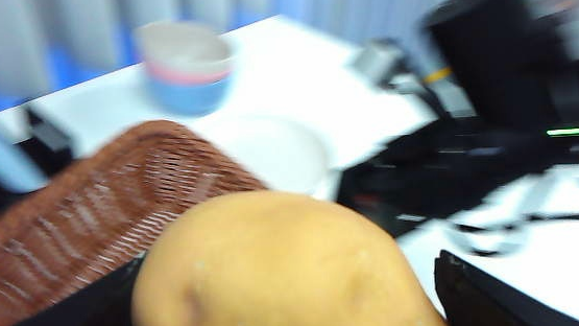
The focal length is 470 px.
teleop check: sideways distance from claw to the basket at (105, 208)?
[A] left by 162 mm [B] right by 162 mm
[A] left by 162 mm

Tell me how far into the scene the basket sits, measured from the camera.
[A] 405 mm [B] 609 mm
[A] 405 mm

